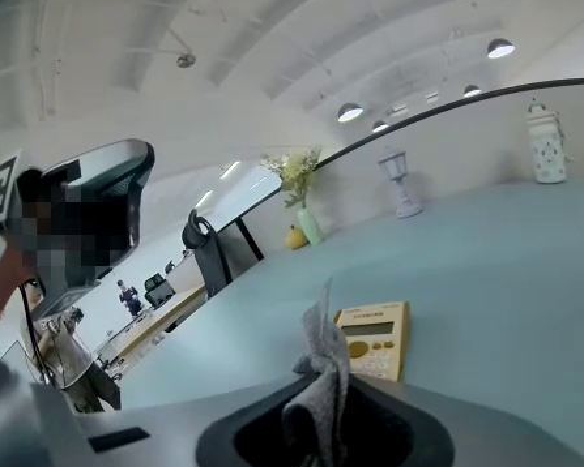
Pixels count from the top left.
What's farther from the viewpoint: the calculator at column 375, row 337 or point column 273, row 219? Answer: Point column 273, row 219
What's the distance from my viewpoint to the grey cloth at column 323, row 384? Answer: 74 millimetres
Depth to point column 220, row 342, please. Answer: 319 millimetres
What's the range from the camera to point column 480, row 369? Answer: 70 millimetres
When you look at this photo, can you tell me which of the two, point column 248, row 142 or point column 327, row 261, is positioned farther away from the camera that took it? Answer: Point column 248, row 142
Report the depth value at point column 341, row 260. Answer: 406 millimetres
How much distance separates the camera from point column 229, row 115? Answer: 3455 millimetres
